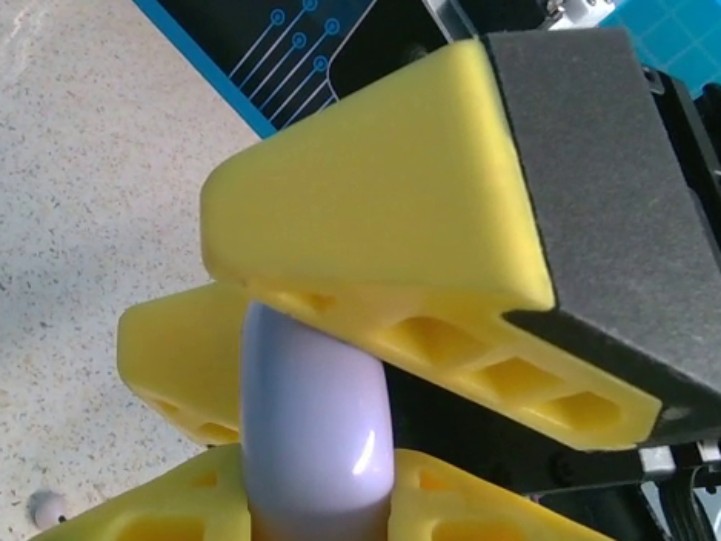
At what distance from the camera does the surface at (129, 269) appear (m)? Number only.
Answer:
0.409
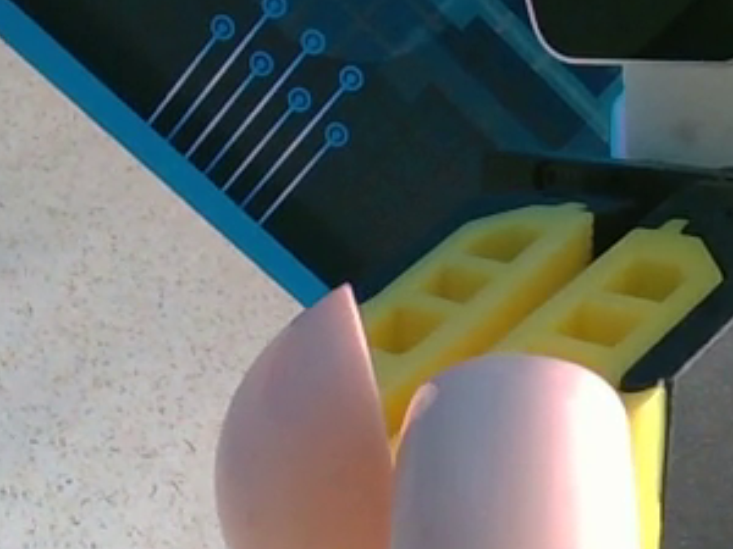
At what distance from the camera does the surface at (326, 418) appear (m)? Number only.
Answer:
0.090
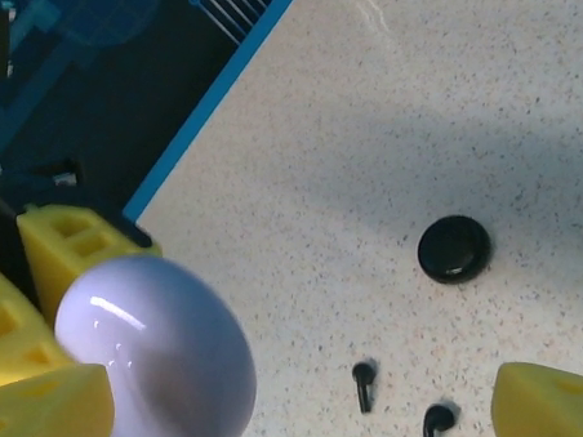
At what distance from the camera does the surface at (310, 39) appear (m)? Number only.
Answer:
0.628
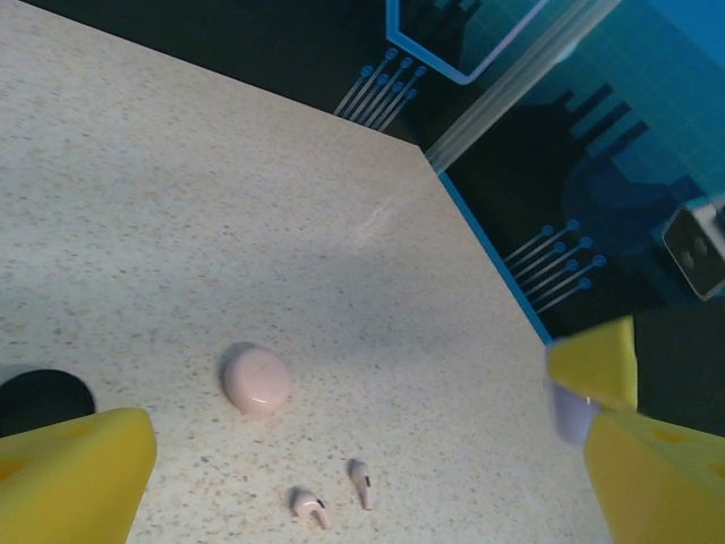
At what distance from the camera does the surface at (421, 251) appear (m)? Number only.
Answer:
0.621
